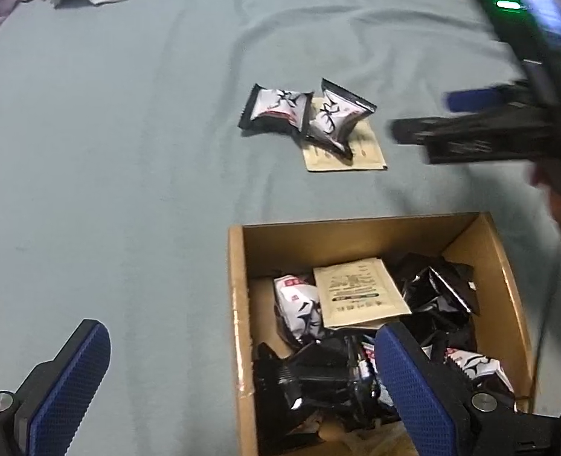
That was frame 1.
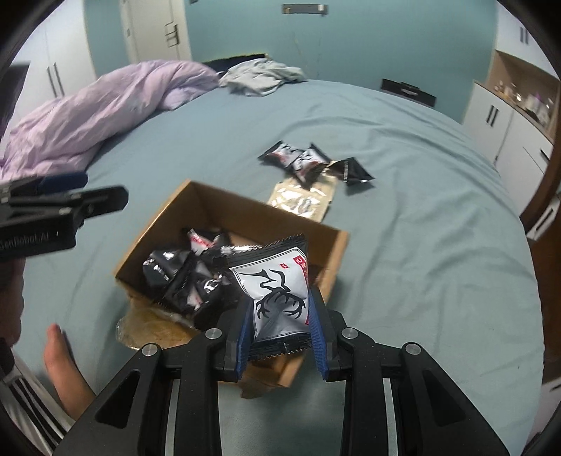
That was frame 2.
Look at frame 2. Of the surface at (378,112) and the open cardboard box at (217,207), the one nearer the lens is the open cardboard box at (217,207).
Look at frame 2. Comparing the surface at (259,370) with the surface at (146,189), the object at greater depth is the surface at (146,189).
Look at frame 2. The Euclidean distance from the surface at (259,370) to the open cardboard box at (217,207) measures 167 millimeters.
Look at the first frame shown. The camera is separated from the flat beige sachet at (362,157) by 341 millimeters.
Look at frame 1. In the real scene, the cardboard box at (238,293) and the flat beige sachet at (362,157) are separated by 206 millimeters, point to point.
